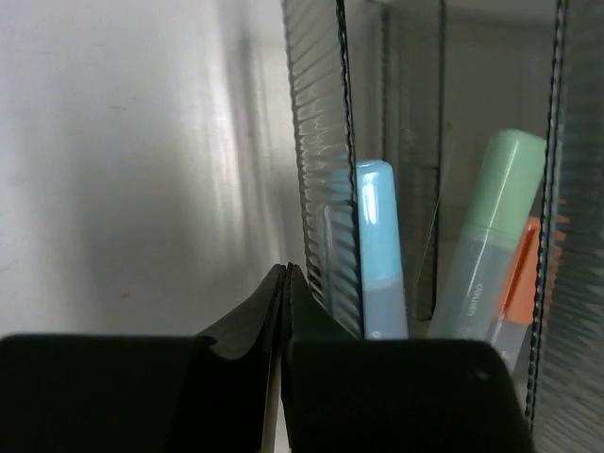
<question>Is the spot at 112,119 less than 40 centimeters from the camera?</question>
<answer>Yes</answer>
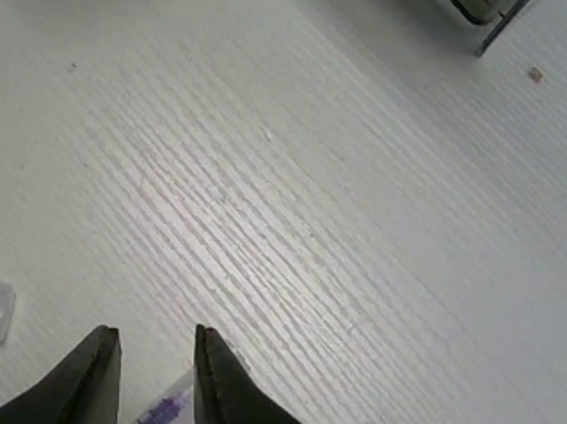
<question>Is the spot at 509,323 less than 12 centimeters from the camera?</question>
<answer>No</answer>
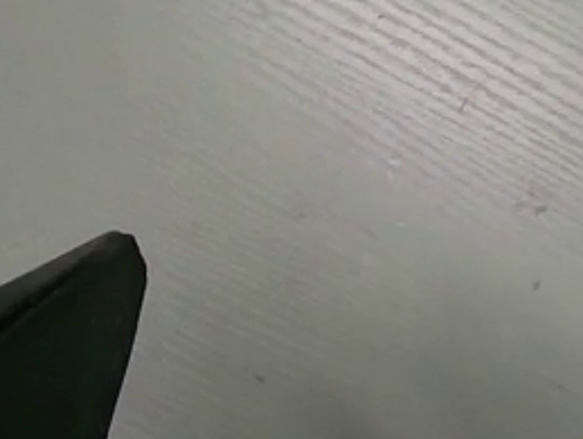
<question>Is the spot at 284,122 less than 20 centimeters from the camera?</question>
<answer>No</answer>
